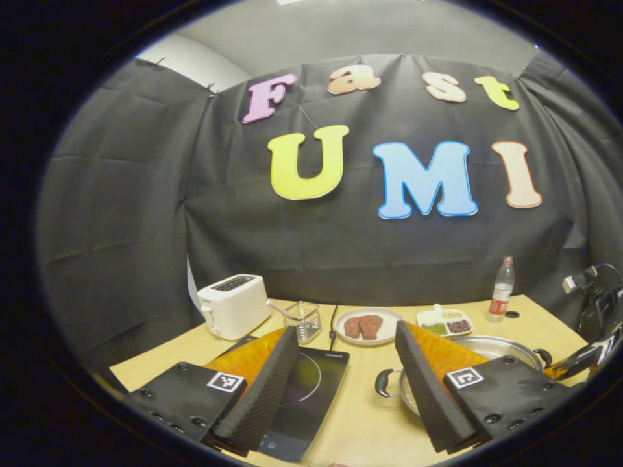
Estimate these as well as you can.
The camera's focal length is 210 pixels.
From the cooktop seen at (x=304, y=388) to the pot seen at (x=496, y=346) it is 41.6 cm.
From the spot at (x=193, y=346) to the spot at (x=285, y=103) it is 117.6 cm.
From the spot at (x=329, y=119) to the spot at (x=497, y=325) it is 107.1 cm.
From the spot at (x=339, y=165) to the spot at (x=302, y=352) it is 70.5 cm.
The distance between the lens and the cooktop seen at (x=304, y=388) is 28.1 cm.
